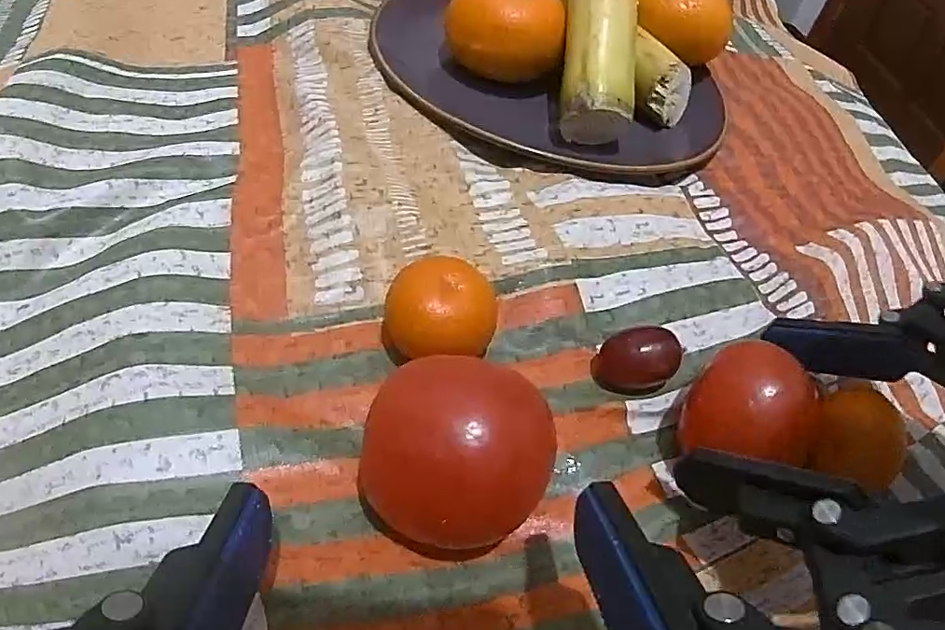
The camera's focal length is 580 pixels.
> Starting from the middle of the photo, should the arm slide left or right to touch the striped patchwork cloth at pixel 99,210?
left
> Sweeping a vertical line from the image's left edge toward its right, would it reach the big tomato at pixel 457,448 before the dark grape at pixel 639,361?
yes
